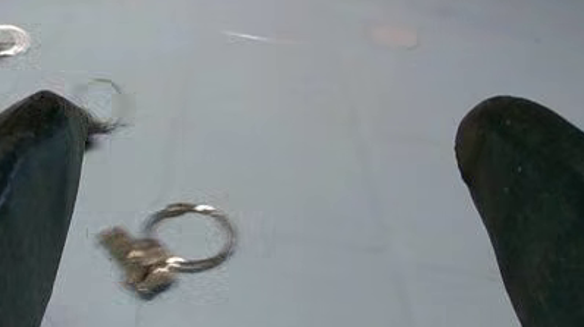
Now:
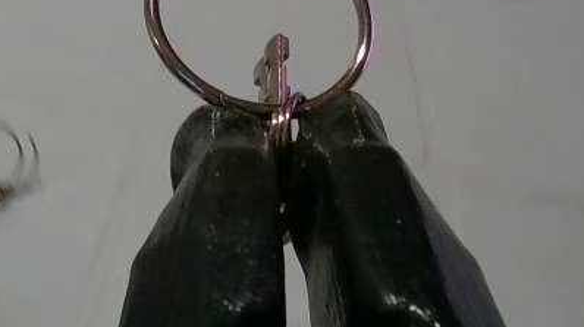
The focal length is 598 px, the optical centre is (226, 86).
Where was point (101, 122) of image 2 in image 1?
[158, 96]
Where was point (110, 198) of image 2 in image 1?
[172, 130]
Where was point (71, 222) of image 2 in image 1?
[152, 140]
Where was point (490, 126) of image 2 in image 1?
[382, 107]
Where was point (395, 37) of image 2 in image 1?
[327, 64]
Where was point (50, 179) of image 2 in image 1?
[135, 121]
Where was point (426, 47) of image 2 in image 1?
[346, 70]
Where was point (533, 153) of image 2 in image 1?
[405, 120]
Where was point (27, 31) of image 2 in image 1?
[96, 50]
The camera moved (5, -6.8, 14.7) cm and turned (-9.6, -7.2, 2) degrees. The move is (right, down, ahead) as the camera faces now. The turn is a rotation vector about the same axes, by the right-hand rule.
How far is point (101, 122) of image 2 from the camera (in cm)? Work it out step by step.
In image 1: (158, 96)
Lens distortion: small
Without the rotation = (158, 96) rotated by (9.6, 7.2, -2) degrees = (232, -4)
Parallax in x = 232 - 101 = 131 px
Pixels from centre = 232 - 226 = 6 px
Depth = (focal length * move right - pixels from centre * move ahead) / parallax = (598 * 5 - 6 * 14.7) / 131 = (2990 - 88.2) / 131 = 2901.8 / 131 = 22.2 cm
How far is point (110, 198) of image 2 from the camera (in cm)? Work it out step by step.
In image 1: (172, 130)
Lens distortion: small
Without the rotation = (172, 130) rotated by (9.6, 7.2, -2) degrees = (247, 30)
Parallax in y = 30 - 198 = -168 px
Pixels from centre = 30 - 86 = -56 px
Depth = (focal length * move down - pixels from centre * move ahead) / parallax = (598 * (-6.8) - (-56) * 14.7) / (-168) = (-4066.4 - (-823.2)) / (-168) = -3243.2 / (-168) = 19.3 cm
